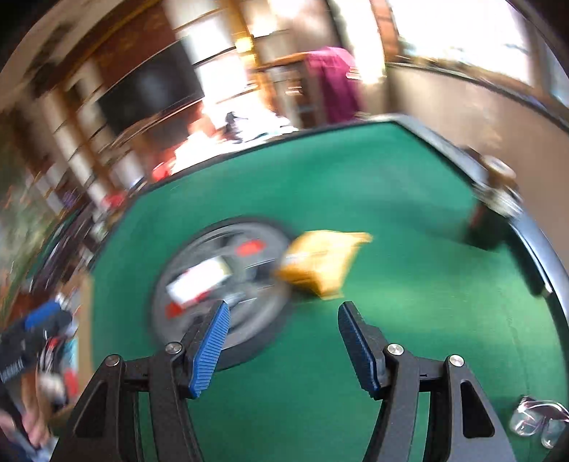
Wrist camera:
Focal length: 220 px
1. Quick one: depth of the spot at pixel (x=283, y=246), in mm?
267
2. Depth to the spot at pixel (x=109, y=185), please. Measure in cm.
216.1
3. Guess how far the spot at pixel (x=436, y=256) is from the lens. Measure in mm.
194
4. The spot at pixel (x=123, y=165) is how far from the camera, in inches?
84.4
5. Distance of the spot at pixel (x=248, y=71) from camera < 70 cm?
nope
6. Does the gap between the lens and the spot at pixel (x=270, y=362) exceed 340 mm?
nope
